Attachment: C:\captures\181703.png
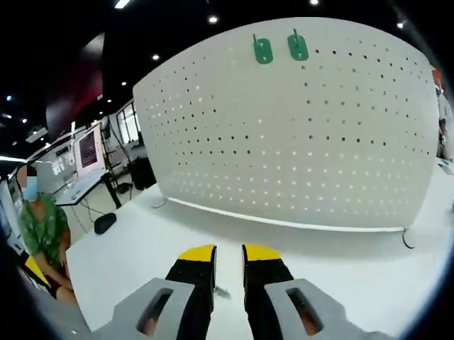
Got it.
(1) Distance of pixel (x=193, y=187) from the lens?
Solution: 35.9 centimetres.
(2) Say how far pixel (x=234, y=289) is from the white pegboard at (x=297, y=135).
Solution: 24.6 centimetres.
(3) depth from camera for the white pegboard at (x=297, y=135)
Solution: 19.7 centimetres.
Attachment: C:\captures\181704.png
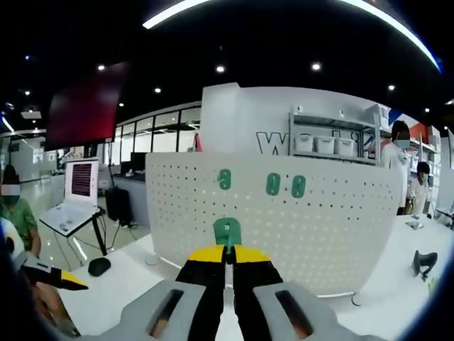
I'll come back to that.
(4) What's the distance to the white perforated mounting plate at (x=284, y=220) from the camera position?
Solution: 28.7 centimetres.
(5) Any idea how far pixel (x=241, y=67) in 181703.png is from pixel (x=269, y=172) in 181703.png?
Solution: 17.9 centimetres.
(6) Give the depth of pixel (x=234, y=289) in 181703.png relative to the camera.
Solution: 17.4 centimetres.
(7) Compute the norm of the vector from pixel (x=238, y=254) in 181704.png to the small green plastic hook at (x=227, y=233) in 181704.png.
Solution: 4.3 centimetres.
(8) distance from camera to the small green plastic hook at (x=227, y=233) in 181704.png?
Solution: 13.3 centimetres.
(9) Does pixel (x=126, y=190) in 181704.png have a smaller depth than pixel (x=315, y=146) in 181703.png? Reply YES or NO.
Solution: NO.
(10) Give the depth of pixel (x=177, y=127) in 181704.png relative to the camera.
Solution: 377.8 centimetres.
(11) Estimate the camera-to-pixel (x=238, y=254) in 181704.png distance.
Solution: 9.1 centimetres.
